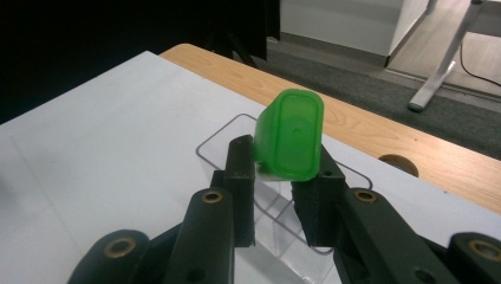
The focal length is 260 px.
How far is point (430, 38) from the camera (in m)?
1.67
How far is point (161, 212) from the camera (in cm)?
29.4
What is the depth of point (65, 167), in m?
0.36
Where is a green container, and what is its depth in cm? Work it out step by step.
Position in the image: (290, 135)
Edges: (284, 180), (290, 89)
Span in the image = √((290 - 284)² + (180 - 89)²) = 91 px
Physical span ≈ 2.7 cm
Distance from the camera = focal length · physical span / span in the image = 260 · 2.7 / 91 = 7.7 cm
